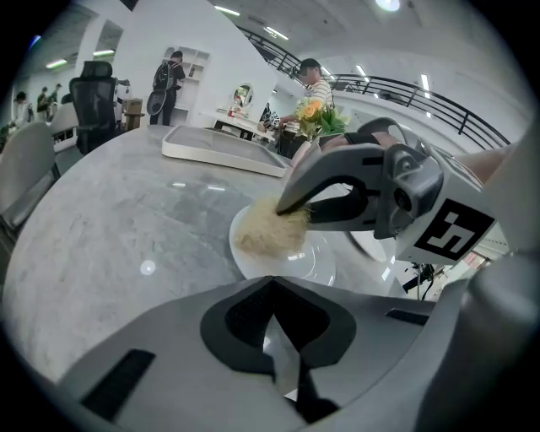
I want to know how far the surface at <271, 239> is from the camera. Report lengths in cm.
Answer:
Its depth is about 12.0 cm.
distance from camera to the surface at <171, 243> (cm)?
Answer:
Roughly 10.2 cm from the viewpoint.
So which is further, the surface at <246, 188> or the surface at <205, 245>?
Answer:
The surface at <246, 188>, I'd say.
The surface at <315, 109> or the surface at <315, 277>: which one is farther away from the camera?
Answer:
The surface at <315, 109> is the more distant one.
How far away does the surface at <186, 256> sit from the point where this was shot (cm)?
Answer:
Looks like 10.1 cm.
